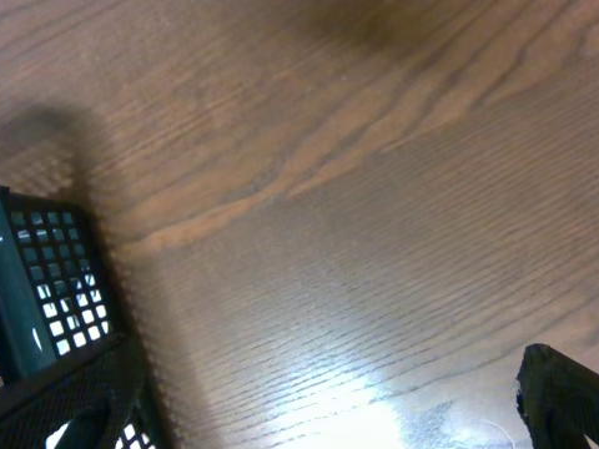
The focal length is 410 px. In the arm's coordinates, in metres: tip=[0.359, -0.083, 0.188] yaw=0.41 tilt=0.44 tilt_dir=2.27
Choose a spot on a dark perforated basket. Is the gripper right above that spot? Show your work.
Dark perforated basket: pixel (4, 231)
Going straight down, the gripper lands at: (364, 268)
Gap right in the picture: about -0.211 m
Gap up in the picture: about 0.027 m
Picture right, in the arm's axes = (cos(yaw), sin(yaw)) = (cos(0.41), sin(0.41)) = (0.917, 0.399)
Picture up, in the arm's axes = (-sin(yaw), cos(yaw)) = (-0.399, 0.917)
Move = gap right * picture right + gap up * picture up = -0.211 * (0.917, 0.399) + 0.027 * (-0.399, 0.917) = (-0.204, -0.059) m
Target = tip + move = (0.359, -0.083) + (-0.204, -0.059) = (0.155, -0.142) m
Length of the move = sqrt((-0.204)^2 + (-0.059)^2) = 0.212 m
Lined up (within 0.02 m)? 0.212 >= 0.02, so no
